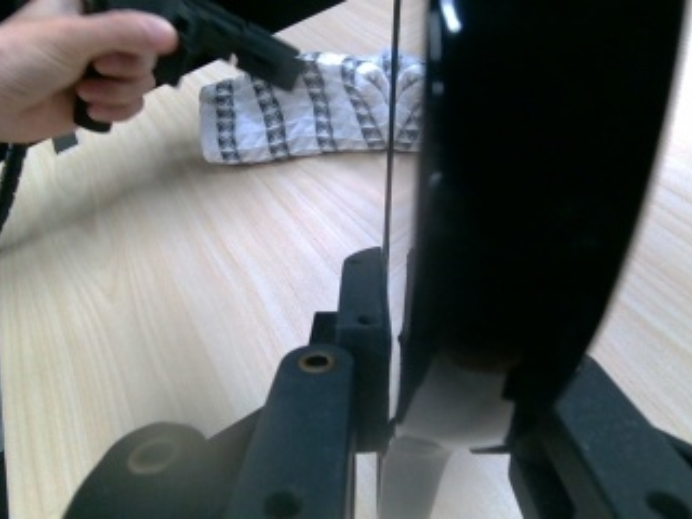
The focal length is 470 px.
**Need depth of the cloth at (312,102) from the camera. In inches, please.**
12.9

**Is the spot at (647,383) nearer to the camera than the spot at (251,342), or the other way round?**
spot at (647,383)

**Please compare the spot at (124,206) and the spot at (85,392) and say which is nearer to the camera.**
spot at (85,392)

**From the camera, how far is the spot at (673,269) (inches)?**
8.9

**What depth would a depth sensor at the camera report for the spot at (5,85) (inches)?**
10.4

